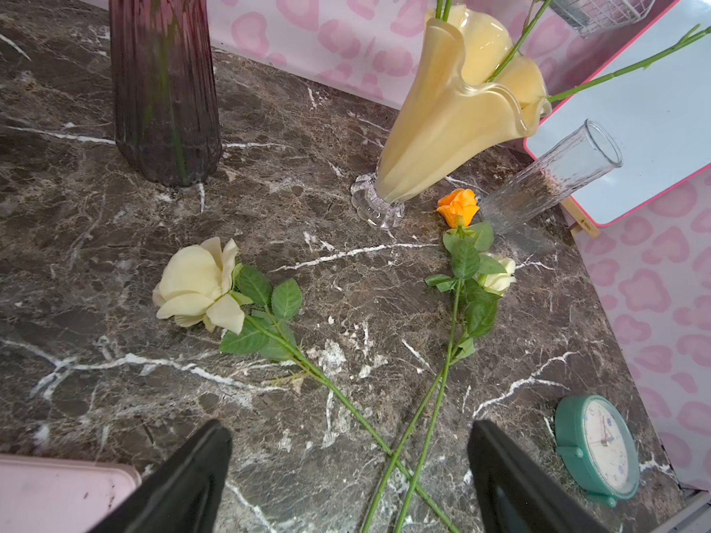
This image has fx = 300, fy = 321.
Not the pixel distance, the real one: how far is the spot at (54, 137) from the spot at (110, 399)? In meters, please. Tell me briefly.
Looks like 0.257 meters.
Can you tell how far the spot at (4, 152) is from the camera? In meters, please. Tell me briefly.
Roughly 0.273 meters from the viewpoint.
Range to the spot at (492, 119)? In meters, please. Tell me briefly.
Looks like 0.267 meters.
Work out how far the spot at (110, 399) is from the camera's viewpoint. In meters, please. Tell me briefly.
The depth is 0.243 meters.
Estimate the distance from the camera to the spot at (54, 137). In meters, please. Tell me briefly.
Looks like 0.297 meters.
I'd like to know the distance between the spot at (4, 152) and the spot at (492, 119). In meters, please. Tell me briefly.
Roughly 0.453 meters.
